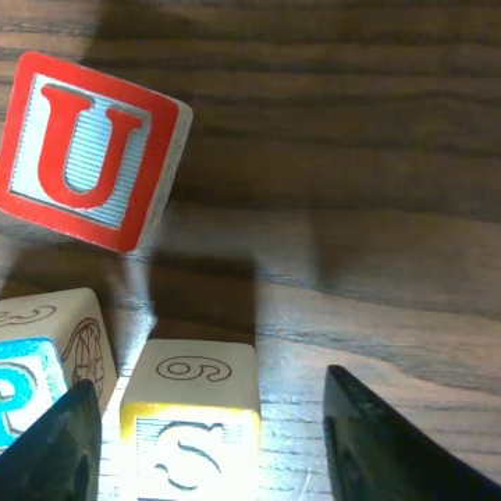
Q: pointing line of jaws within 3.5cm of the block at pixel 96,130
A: No.
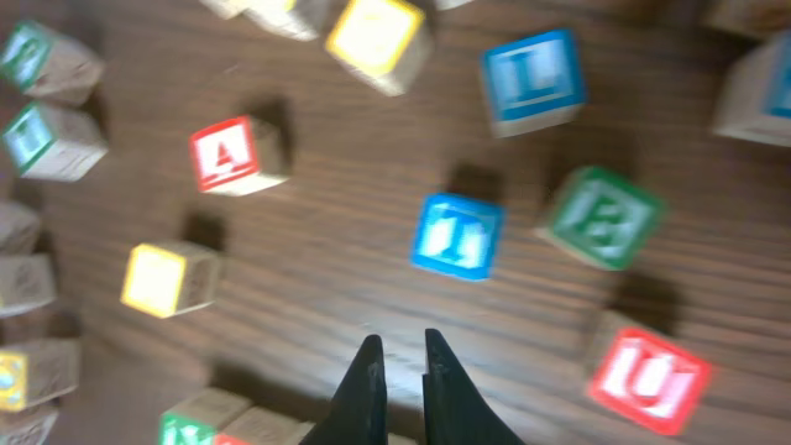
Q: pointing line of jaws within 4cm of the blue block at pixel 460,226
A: Yes.
